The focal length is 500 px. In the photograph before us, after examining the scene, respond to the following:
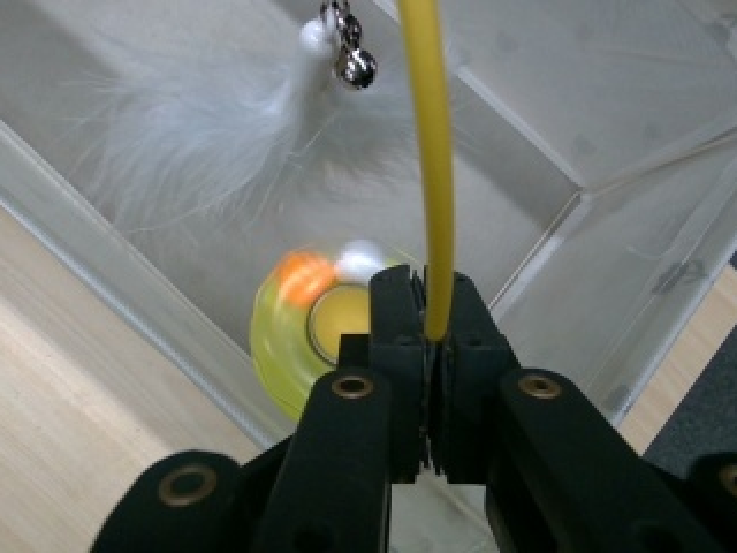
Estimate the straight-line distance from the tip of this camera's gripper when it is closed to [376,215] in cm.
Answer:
26.5

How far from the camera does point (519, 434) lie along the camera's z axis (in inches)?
2.55

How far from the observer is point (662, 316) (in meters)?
0.192

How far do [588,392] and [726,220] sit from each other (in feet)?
0.302

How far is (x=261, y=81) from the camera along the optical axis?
0.375 m

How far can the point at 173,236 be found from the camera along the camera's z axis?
35.4 cm

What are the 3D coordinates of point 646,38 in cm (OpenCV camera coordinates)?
(14.9, -12.8, 26.5)

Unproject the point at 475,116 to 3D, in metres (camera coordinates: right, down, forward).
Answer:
(0.083, -0.124, 0.387)

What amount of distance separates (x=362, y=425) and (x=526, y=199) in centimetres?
35.0

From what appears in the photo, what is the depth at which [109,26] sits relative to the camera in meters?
0.368

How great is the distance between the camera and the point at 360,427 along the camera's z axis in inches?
2.59

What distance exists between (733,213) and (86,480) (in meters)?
0.395

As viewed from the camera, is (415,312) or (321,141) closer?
(415,312)

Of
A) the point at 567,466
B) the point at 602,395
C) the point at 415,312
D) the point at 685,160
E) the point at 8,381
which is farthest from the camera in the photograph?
the point at 8,381

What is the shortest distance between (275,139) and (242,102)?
37mm

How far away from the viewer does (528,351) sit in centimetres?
27.9

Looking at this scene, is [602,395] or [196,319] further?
[196,319]

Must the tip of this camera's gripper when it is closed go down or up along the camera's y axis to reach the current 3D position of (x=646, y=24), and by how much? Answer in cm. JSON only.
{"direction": "up", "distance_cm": 13.9}

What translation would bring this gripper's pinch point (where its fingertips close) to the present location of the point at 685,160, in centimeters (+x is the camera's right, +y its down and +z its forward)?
(17.2, -7.3, 17.2)

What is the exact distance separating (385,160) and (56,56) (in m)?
0.250

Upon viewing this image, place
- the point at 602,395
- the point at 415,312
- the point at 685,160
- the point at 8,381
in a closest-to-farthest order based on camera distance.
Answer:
the point at 415,312, the point at 602,395, the point at 685,160, the point at 8,381

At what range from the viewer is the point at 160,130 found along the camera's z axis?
1.189ft

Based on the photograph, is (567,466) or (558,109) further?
(558,109)

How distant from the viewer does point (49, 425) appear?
0.333 metres

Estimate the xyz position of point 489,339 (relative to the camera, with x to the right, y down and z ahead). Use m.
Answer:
(0.020, 0.010, 0.083)

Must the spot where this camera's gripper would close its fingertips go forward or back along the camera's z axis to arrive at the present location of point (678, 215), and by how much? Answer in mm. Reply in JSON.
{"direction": "forward", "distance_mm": 130}

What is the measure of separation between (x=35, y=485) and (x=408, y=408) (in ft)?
1.151
